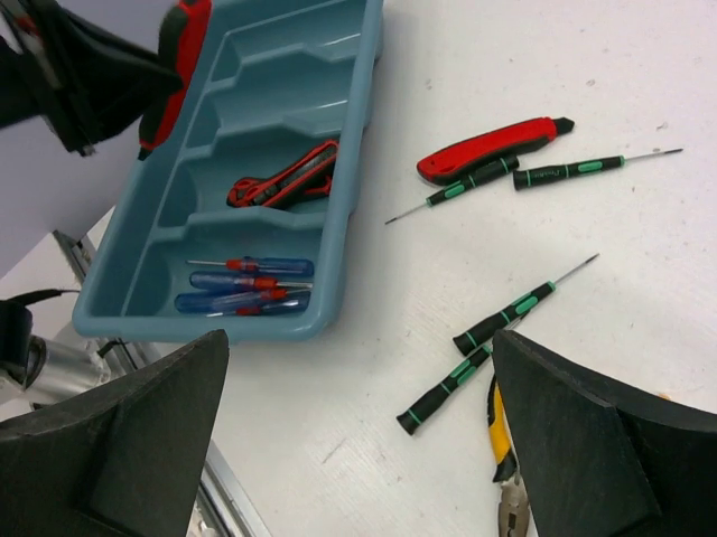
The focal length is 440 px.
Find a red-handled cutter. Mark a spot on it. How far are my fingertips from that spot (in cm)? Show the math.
Where the fingertips would meet: at (358, 340), depth ≈ 14.9 cm
Red-handled cutter: at (444, 167), depth ≈ 45.3 cm
Forward = object depth − fingertip depth = 45.3 − 14.9 = 30.4 cm
Right of the fingertips ≈ 8.5 cm
Down from the fingertips ≈ -13.1 cm
Total distance = √(forward² + right² + down²) = √(30.4² + 8.5² + (-13.1)²) = 34.2 cm
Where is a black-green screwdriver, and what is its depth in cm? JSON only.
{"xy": [549, 173], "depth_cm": 41.8}
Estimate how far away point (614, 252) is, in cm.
37.6
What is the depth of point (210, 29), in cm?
63.4
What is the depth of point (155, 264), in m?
0.520
